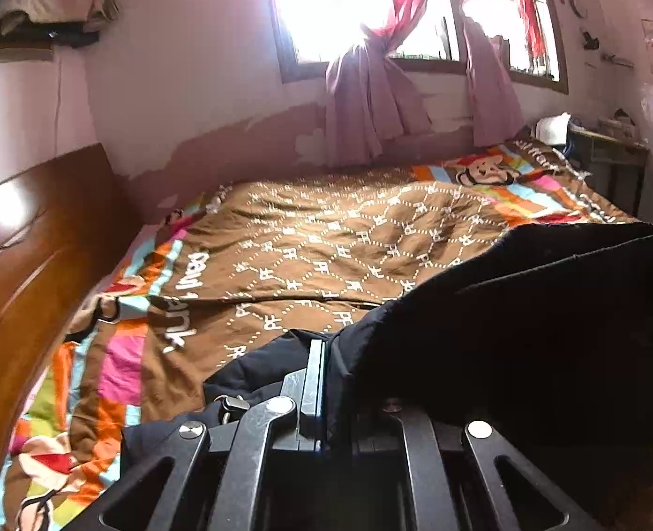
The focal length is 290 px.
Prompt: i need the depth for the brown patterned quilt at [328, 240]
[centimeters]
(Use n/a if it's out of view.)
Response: 62.1 cm

